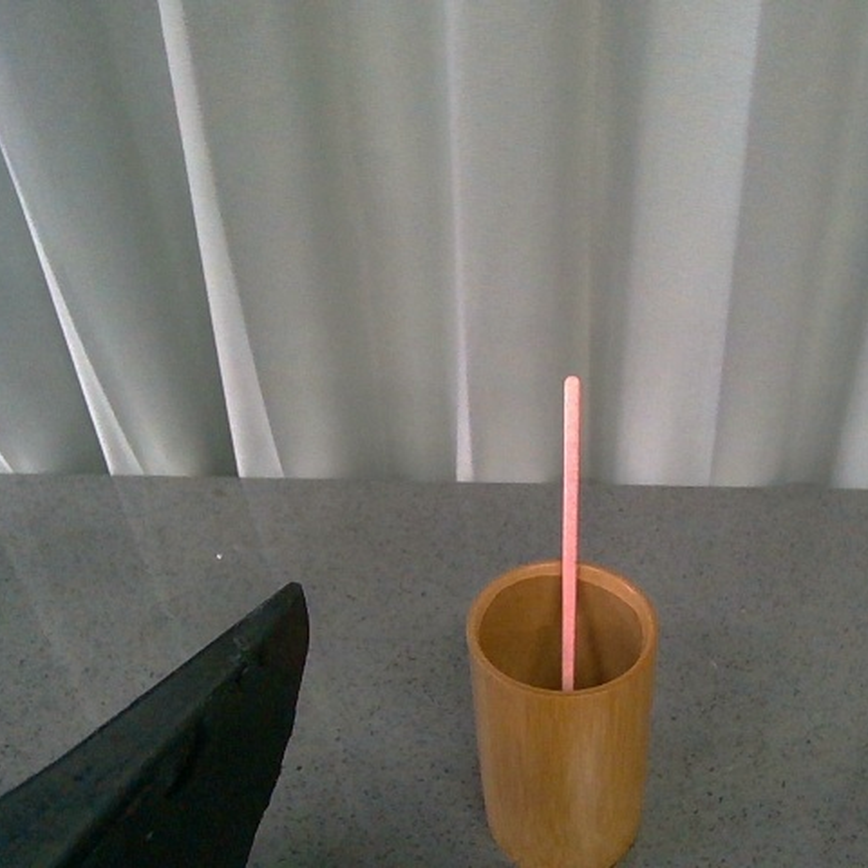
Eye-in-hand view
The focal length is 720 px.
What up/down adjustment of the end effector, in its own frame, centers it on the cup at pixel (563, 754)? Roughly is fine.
Down: 19 cm
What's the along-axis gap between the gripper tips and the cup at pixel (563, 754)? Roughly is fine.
About 12 cm
